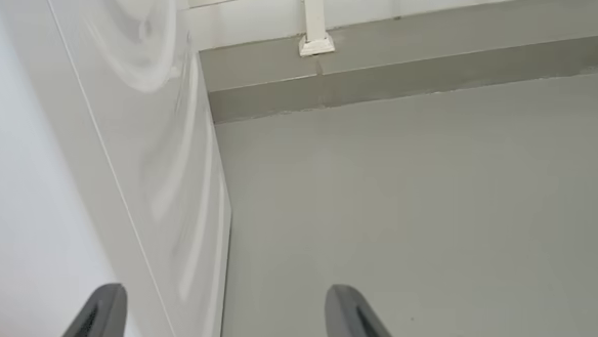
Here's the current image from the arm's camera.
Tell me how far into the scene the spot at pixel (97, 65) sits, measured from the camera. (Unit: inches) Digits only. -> 12.5
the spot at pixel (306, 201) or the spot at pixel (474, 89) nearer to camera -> spot at pixel (306, 201)
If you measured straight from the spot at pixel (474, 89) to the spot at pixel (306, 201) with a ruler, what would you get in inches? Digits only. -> 19.1
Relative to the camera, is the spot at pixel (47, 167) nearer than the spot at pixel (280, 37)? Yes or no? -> Yes
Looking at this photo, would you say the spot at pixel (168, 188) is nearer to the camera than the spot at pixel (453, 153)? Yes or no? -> Yes
